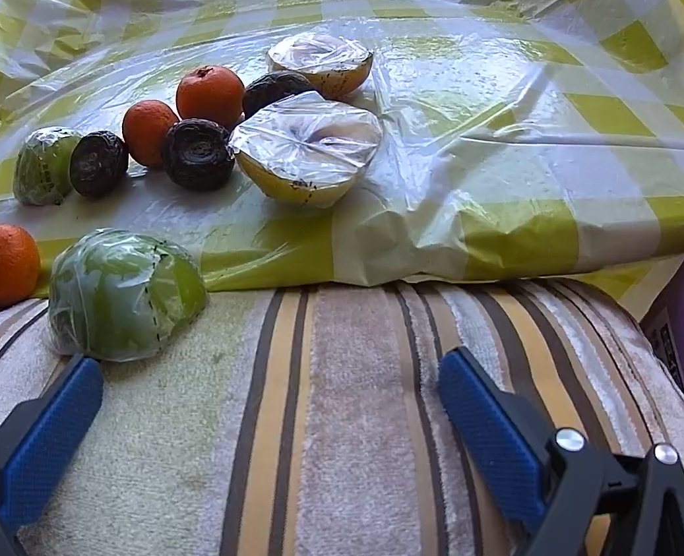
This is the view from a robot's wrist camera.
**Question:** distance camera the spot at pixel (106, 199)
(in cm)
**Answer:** That's 19.8 centimeters.

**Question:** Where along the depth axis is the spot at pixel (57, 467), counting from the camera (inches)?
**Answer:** Estimated at 2.8 inches.

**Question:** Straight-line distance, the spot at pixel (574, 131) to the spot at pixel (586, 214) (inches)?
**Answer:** My estimate is 3.0 inches.

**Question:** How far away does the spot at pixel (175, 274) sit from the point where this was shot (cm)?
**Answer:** I'd estimate 12.6 centimeters.

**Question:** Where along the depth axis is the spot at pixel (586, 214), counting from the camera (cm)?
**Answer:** Roughly 16.6 centimeters.

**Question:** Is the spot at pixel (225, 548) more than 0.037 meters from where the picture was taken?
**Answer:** yes

